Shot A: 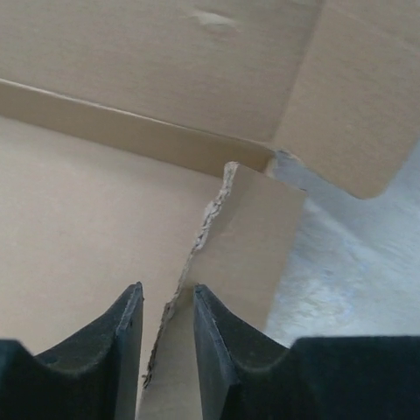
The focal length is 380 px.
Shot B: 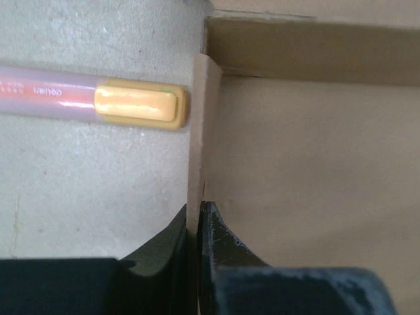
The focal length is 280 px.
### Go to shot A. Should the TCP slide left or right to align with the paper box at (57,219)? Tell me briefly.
Left.

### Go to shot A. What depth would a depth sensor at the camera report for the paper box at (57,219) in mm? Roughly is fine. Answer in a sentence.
The paper box at (57,219) sits about 259 millimeters away.

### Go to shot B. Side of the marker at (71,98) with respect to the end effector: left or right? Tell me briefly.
My answer: left.

